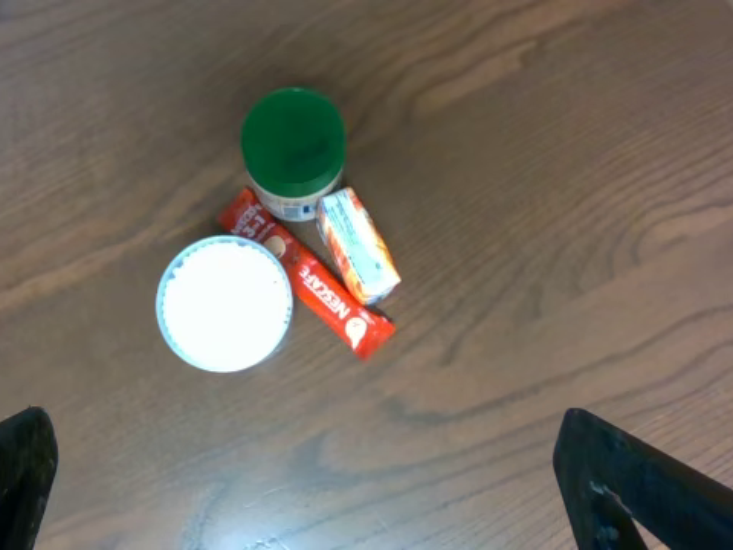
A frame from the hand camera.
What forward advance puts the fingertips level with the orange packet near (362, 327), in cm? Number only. 23.3
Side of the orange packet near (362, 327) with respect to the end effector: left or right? right
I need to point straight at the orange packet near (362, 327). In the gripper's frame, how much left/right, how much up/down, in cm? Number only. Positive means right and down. 4.3, 11.1
